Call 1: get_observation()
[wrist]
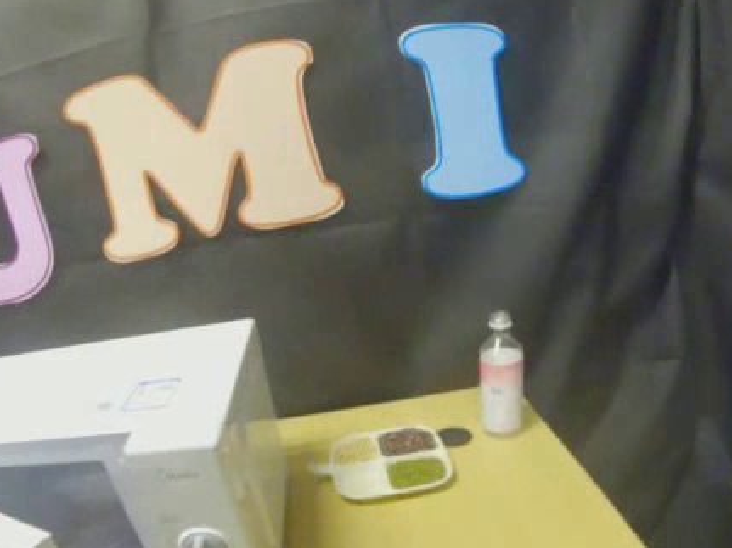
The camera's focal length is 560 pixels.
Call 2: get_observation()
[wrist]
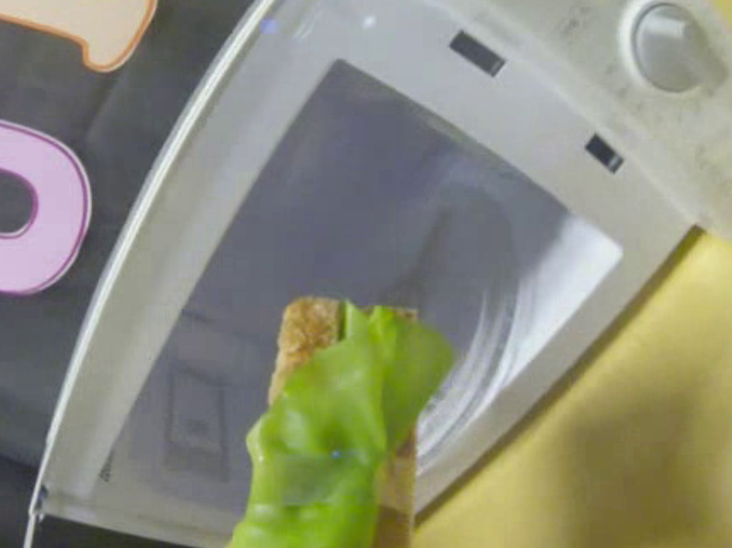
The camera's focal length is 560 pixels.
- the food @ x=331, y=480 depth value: 10 cm
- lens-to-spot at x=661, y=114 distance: 18 cm
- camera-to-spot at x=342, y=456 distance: 11 cm
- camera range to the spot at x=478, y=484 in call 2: 32 cm
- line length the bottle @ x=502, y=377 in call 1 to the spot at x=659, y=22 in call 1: 70 cm
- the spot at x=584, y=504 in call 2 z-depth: 25 cm
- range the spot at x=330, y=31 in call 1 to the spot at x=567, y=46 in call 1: 35 cm
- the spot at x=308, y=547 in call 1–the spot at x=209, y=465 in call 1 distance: 24 cm
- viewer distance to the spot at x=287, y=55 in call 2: 17 cm
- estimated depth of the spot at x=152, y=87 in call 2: 48 cm
